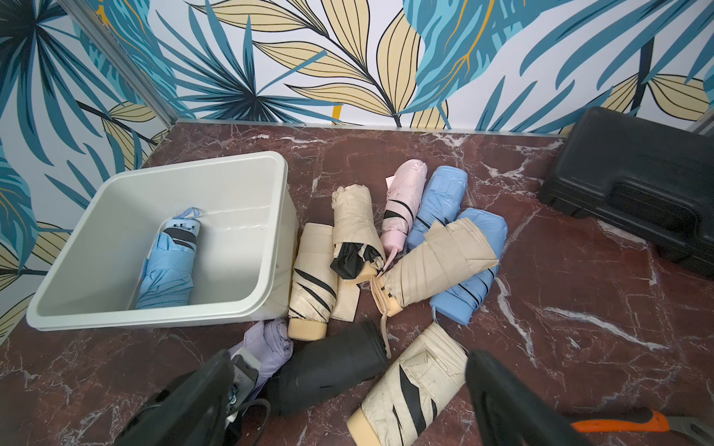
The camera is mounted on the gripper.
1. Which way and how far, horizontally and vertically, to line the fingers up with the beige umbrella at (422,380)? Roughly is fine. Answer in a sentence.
Shift it 82 mm to the right and 199 mm down.
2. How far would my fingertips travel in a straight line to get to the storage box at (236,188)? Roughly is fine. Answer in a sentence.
That's about 364 mm.
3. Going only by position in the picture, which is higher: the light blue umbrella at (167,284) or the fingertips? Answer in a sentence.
In the picture, the light blue umbrella at (167,284) appears higher than the fingertips.
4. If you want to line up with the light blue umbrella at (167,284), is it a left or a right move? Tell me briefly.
Should be left.
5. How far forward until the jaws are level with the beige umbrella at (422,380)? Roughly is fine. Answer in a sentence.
That'd be 122 mm.
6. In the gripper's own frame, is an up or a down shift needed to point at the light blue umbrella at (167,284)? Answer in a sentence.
In the gripper frame, the vertical direction toward the light blue umbrella at (167,284) is down.
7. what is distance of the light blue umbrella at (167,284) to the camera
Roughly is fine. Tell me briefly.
387 mm from the camera.
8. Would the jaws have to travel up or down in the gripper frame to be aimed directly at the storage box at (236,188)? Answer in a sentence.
In the tool frame, the vertical direction toward the storage box at (236,188) is down.
